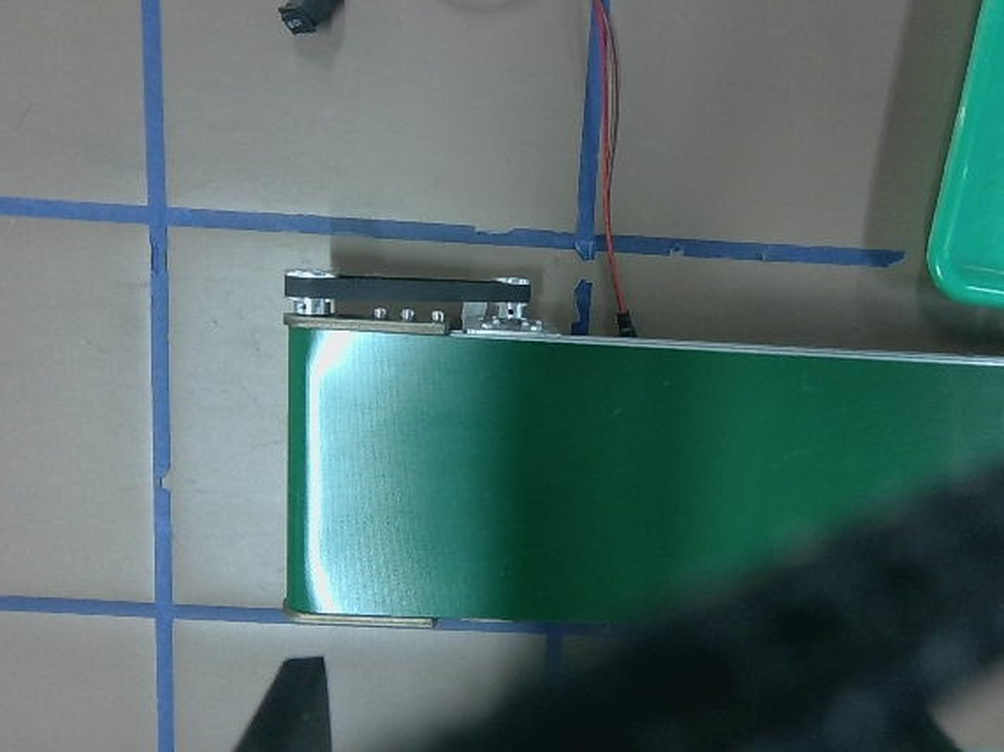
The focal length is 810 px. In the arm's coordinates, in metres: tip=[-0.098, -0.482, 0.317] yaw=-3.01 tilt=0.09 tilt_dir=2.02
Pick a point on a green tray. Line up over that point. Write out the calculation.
Green tray: pixel (996, 253)
Where the gripper would land: (516, 397)
Gap right in the image ≈ 0.282 m
Gap up in the image ≈ 0.066 m
Image right, in the arm's axes = (cos(yaw), sin(yaw)) = (cos(-3.01), sin(-3.01)) = (-0.991, -0.131)
Image up, in the arm's axes = (-sin(yaw), cos(yaw)) = (0.131, -0.991)
Move = gap right × image right + gap up × image up = 0.282 × (-0.991, -0.131) + 0.066 × (0.131, -0.991) = (-0.271, -0.102) m
Target = tip + move = (-0.098, -0.482) + (-0.271, -0.102) = (-0.369, -0.584) m
Length of the move = √((-0.271)² + (-0.102)²) = 0.290 m
Lined up before the move (within 0.02 m)? 0.290 ≥ 0.02, so no
